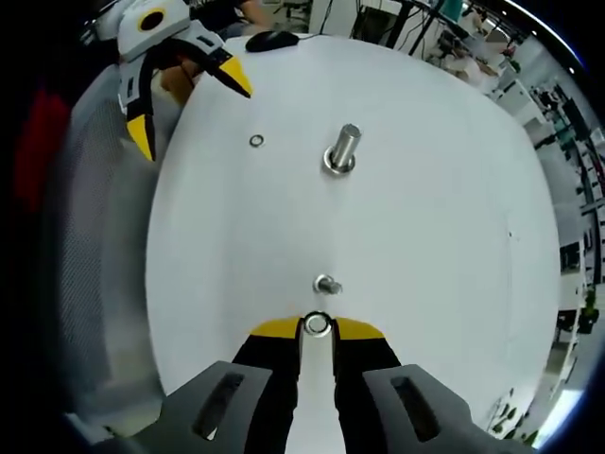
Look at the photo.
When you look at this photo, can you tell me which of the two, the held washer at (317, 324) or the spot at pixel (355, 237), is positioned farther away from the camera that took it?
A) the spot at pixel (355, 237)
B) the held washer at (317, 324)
A)
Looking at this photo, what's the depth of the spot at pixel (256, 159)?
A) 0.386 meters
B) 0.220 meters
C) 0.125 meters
B)
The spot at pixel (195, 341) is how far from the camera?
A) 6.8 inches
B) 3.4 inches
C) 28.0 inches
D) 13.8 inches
A)
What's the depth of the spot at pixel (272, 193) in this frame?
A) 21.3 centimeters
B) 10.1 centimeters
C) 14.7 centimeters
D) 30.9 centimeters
A)
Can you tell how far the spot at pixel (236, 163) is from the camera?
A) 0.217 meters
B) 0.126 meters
A)
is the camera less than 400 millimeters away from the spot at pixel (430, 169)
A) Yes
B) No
A)
